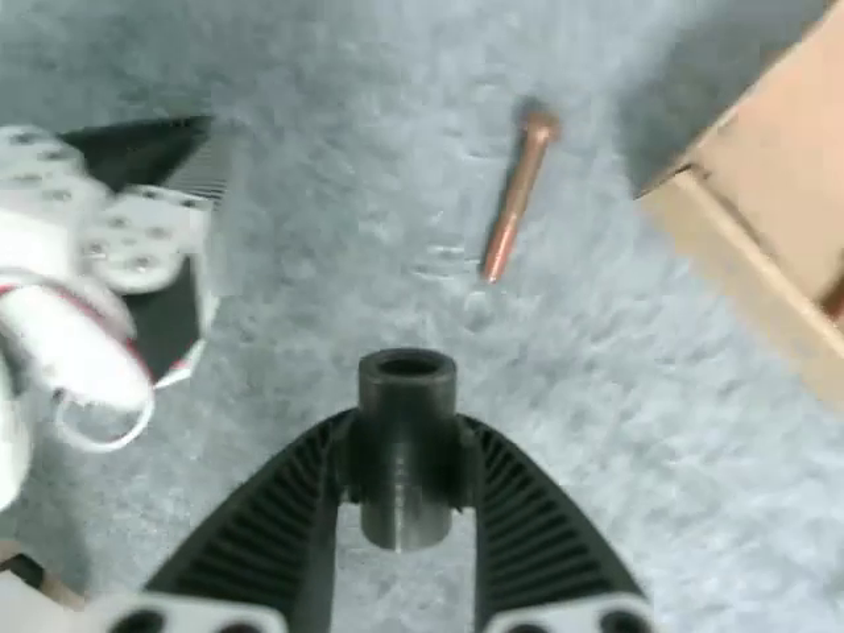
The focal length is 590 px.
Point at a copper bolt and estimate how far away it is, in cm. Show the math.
Pixel: (516, 197)
Edges: (499, 276), (545, 112)
Apparent size = √((545 − 499)² + (276 − 112)²) = 170 px
True size ≈ 7.2 cm
Distance from the camera = focal length × true size ÷ apparent size = 590 × 7.2 ÷ 170 = 25.0 cm
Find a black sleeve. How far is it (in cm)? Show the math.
Pixel: (408, 391)
Edges: (348, 450), (468, 450)
Apparent size = 468 − 348 = 120 px
True size ≈ 2.4 cm
Distance from the camera = focal length × true size ÷ apparent size = 590 × 2.4 ÷ 120 = 11.8 cm
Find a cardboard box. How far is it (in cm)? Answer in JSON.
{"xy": [752, 249], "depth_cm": 21.0}
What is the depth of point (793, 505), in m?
0.26
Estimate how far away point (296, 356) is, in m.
0.26
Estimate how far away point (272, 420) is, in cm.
26.4
